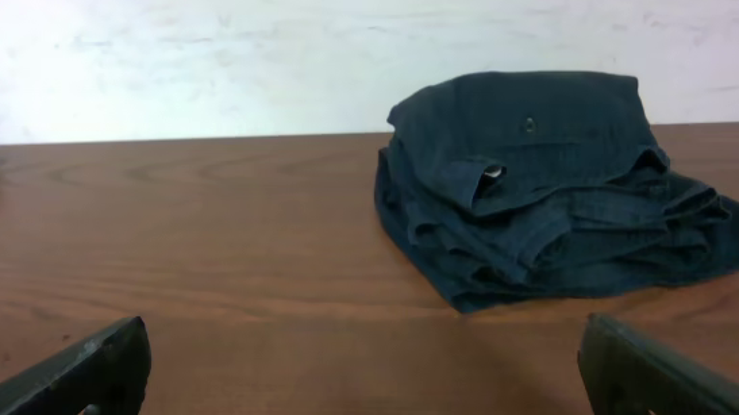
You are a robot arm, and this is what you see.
Q1. What is the distance between the camera and the point at (669, 264) (cm)? No need to be exact. Answer in JSON.
A1. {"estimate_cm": 34}

Q2. Is the navy shorts seen at (541, 180) or is the point at (84, 92) the farther one from the camera? Answer in JSON.
A2. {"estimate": "point at (84, 92)"}

Q3. Next, the distance between the point at (10, 106) and the navy shorts seen at (541, 180). Answer in cm. No need to be exact. Answer in JSON.
A3. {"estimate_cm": 72}

Q4. What depth would a depth sensor at the camera report for the point at (79, 62) (cm)? No need to be exact. Answer in JSON.
A4. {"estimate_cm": 57}

Q5. Camera-wise, the point at (246, 192) or the point at (603, 203), which is closer? Answer in JSON.
A5. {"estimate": "point at (603, 203)"}

Q6. Is the point at (10, 106) set back farther from the camera than the point at (680, 345)? Answer in JSON.
A6. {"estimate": true}

Q7. Estimate, in the real 3D scene, the distance from the point at (246, 192) to the point at (669, 264). Answer in cm. No need to be exact. Answer in JSON.
A7. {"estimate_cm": 40}

